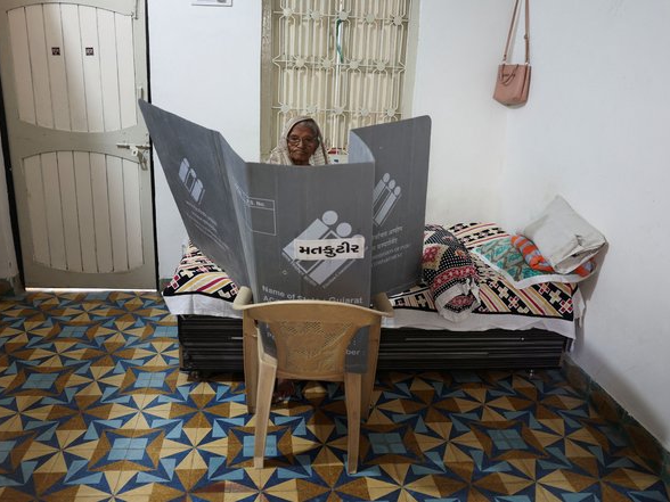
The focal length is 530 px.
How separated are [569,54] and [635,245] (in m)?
1.16

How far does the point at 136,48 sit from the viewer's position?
3297mm

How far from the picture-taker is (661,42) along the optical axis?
2241 mm

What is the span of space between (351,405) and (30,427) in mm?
1410

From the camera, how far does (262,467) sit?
210 cm

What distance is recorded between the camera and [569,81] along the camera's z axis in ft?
9.55

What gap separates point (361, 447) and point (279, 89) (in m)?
2.37

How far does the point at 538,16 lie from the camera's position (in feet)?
10.7

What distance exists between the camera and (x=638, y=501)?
2063 mm

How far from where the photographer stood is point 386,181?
1.65 m

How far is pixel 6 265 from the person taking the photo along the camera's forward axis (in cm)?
354

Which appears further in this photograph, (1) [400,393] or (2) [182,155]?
(1) [400,393]

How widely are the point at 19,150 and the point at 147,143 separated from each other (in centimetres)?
83

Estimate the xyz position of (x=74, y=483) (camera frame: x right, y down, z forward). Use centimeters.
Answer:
(-97, 87, 196)

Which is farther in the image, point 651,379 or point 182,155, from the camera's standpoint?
point 651,379

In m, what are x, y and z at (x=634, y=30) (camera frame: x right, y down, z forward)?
(1.34, -0.99, 2.40)

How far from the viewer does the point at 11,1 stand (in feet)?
10.4

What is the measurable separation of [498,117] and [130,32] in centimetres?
248

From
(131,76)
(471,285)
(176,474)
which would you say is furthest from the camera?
(131,76)

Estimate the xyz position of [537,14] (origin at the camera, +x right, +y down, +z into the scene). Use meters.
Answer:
(1.23, -1.45, 3.26)

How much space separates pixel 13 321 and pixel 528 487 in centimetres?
300

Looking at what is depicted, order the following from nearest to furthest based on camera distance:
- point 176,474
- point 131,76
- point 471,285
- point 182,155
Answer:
point 182,155
point 176,474
point 471,285
point 131,76

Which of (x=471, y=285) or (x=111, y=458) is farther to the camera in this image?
(x=471, y=285)
